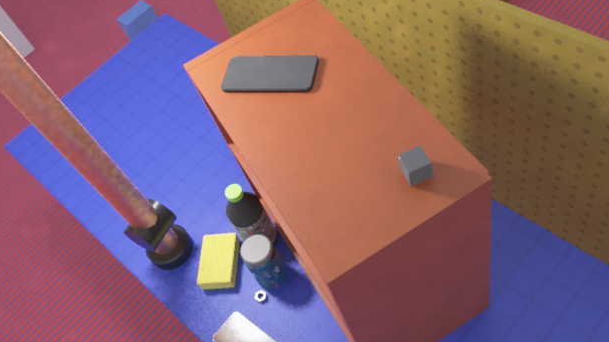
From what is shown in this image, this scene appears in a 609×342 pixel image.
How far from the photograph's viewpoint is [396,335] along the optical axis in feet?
3.107

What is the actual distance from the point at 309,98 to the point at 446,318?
1.386 ft

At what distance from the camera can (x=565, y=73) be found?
1.049m

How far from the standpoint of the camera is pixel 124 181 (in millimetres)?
1087

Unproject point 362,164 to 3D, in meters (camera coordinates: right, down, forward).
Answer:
(0.075, -0.008, 0.807)

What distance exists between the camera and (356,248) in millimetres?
741

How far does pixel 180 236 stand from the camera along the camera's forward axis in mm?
1268

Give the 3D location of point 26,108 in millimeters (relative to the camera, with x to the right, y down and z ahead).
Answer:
(-398, -89, 900)

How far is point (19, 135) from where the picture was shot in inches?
63.03

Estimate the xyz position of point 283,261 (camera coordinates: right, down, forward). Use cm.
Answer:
(-4.0, 17.1, 117.5)

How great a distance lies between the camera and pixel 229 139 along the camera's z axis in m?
1.133

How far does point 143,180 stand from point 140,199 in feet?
0.978

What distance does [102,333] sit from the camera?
2.101 m

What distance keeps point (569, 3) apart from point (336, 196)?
81.08 inches

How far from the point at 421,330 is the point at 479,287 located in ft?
0.373

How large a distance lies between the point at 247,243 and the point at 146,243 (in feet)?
0.647

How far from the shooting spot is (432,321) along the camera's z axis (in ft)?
3.229
